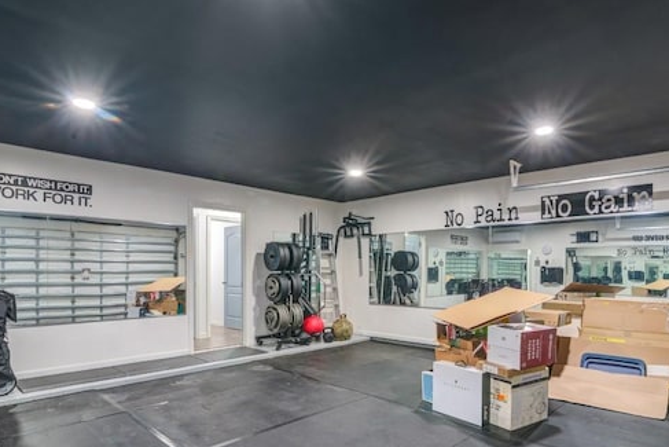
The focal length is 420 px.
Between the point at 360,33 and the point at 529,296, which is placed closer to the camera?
the point at 360,33

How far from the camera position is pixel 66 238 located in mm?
5593

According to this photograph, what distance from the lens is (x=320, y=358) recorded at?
615 centimetres

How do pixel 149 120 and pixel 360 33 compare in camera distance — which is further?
pixel 149 120

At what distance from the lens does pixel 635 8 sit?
7.20 feet

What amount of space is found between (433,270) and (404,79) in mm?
4563

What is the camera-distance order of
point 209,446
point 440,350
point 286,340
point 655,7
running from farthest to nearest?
point 286,340
point 440,350
point 209,446
point 655,7

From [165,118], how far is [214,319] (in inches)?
238

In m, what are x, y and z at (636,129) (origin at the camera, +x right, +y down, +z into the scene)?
(3.02, -0.93, 4.05)

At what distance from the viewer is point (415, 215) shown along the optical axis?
7276mm

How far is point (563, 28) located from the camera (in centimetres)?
240

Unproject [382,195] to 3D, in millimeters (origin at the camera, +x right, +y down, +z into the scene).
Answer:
(906, -496, 7807)

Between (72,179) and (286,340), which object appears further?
(286,340)

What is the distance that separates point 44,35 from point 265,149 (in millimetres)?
2495

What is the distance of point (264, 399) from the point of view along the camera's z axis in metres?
4.26

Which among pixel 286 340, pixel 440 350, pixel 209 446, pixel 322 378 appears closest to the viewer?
pixel 209 446

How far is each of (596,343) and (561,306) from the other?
0.79 m

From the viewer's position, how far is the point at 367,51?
2769mm

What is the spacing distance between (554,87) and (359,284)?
5.54 meters

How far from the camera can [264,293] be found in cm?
733

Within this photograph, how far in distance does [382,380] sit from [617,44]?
3951 mm

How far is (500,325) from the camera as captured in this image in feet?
12.0

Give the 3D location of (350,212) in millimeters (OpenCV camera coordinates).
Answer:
(344, -203, 8334)
